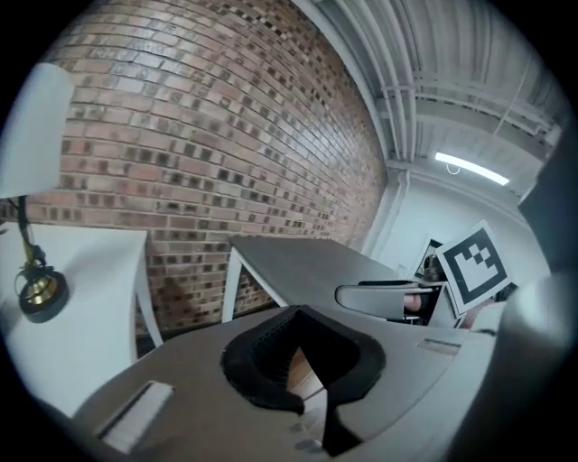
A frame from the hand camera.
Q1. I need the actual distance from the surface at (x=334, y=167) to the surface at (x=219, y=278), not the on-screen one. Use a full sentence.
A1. Between the surface at (x=334, y=167) and the surface at (x=219, y=278), the distance is 1.219 m.

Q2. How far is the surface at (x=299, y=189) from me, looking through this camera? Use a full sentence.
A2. The estimated depth of the surface at (x=299, y=189) from the camera is 0.914 m.

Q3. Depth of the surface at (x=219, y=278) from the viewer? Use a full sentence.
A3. The camera is separated from the surface at (x=219, y=278) by 0.721 m.

